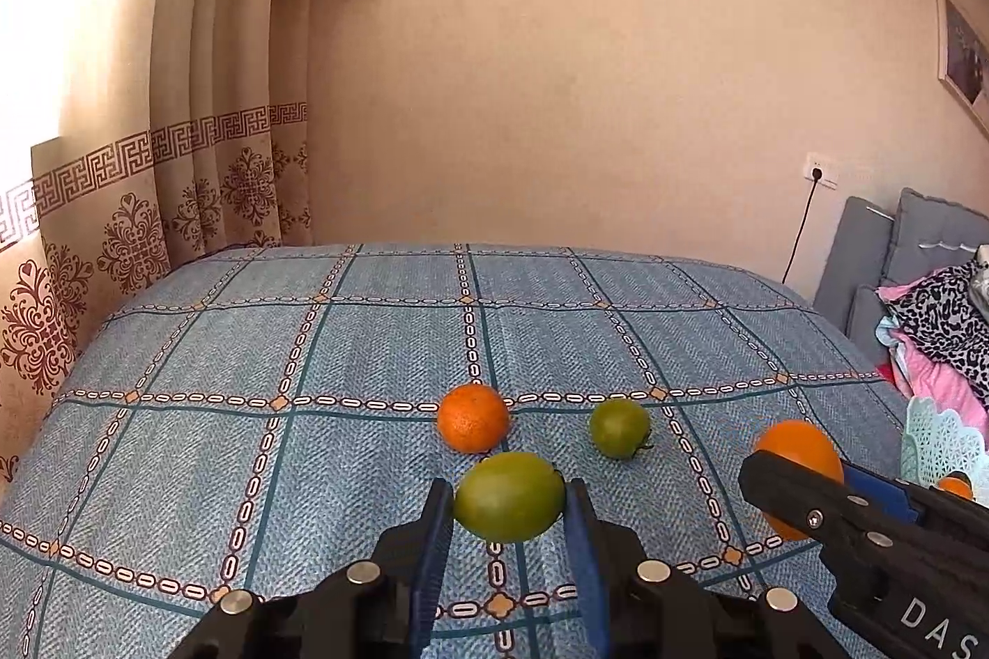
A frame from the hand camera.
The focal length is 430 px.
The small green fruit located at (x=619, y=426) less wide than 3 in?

yes

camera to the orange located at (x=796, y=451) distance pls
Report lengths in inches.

about 4.8 in

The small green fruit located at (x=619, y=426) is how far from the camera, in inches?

about 9.2 in

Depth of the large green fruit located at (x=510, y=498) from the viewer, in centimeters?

about 11.3 cm

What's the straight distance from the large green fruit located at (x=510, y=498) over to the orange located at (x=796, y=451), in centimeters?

about 10.0 cm

